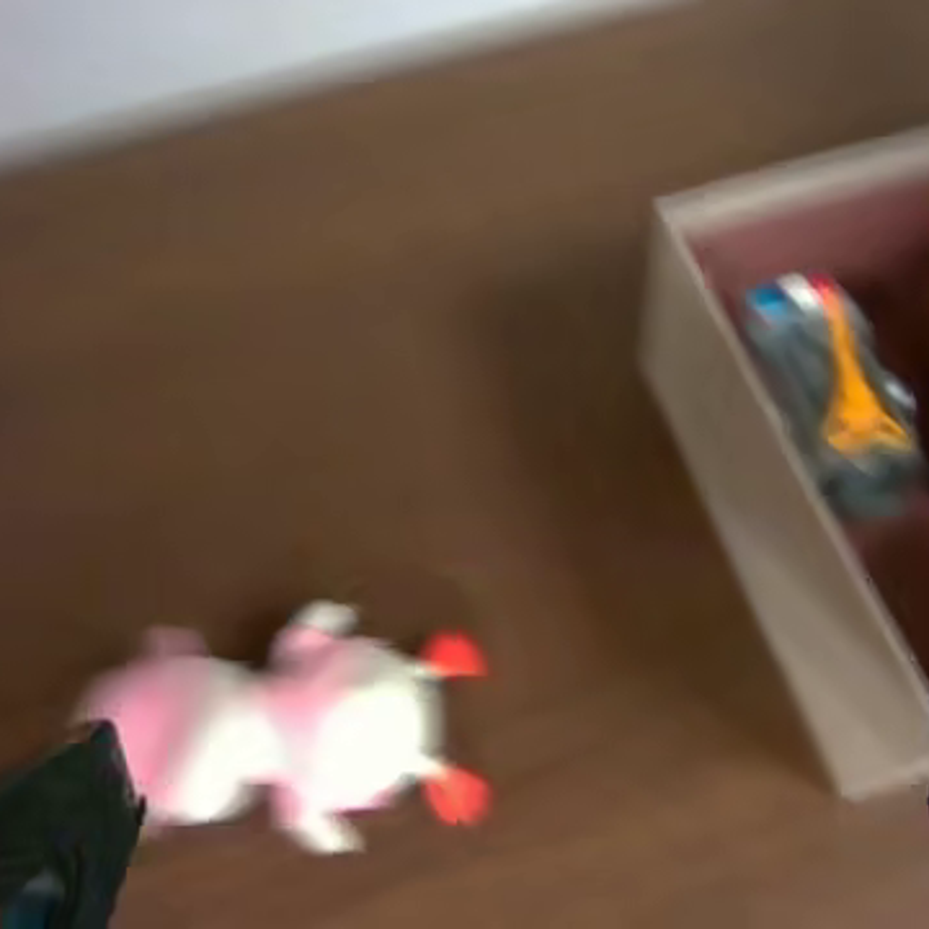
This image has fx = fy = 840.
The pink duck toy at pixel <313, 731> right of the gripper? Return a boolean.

False

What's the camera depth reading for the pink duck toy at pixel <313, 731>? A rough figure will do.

26 cm

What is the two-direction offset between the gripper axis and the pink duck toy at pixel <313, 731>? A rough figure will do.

Left: 7 cm, down: 11 cm

